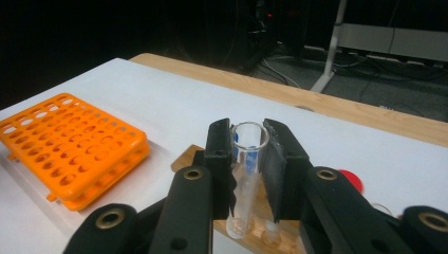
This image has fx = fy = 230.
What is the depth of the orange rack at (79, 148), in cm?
31.7
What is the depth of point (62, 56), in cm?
108.9
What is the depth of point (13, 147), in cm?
32.0
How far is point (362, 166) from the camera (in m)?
0.31
